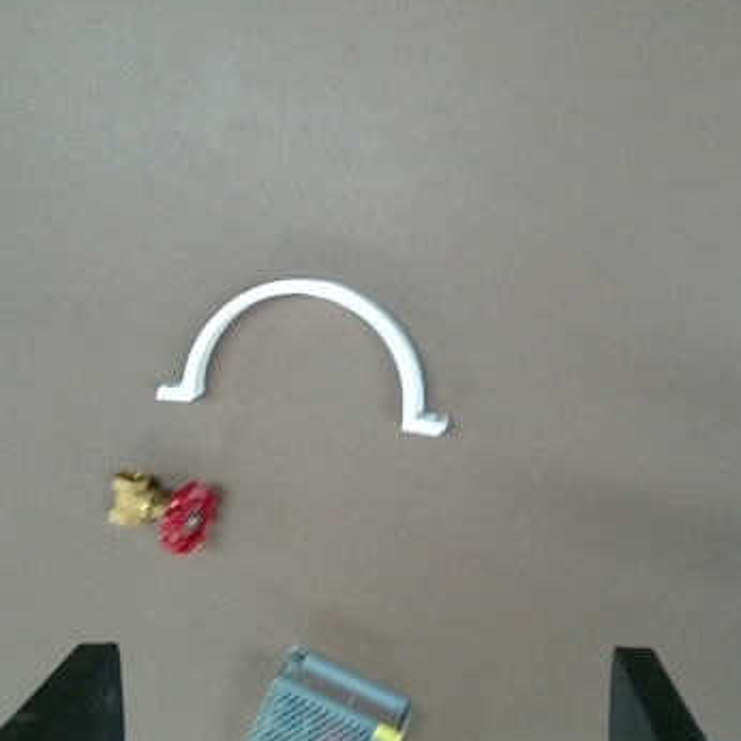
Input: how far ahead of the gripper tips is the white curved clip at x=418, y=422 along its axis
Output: 39 centimeters
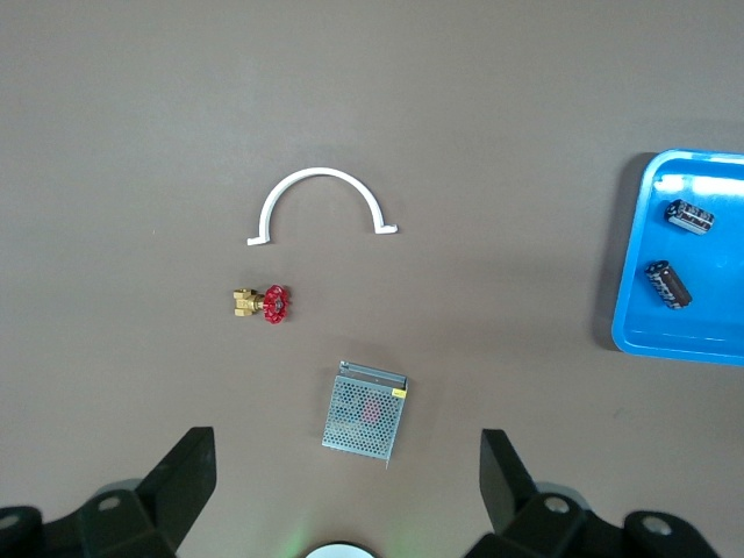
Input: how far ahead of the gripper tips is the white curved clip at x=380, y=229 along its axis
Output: 43 centimeters
